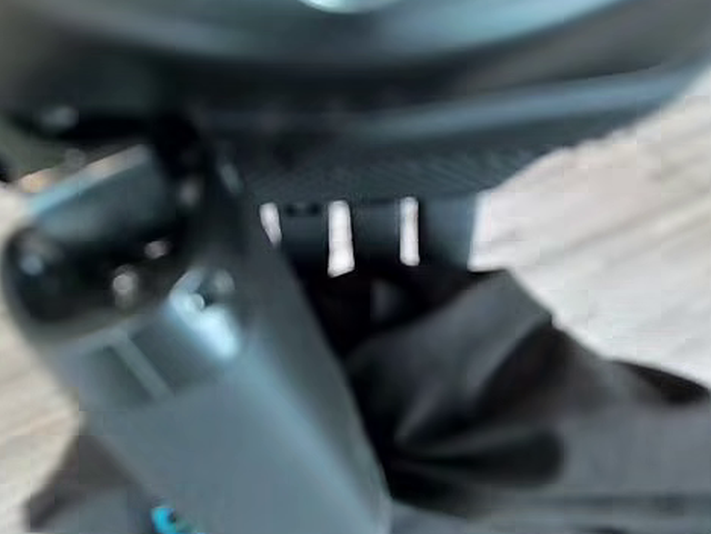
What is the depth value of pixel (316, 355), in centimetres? 7.2 cm
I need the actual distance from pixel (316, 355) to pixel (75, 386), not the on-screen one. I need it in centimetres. 3.2 cm
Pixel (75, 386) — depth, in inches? 2.1 in
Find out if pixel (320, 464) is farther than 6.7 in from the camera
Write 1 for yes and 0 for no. 0
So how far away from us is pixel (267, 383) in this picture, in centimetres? 6.0 cm
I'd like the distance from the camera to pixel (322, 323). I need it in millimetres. 131 mm
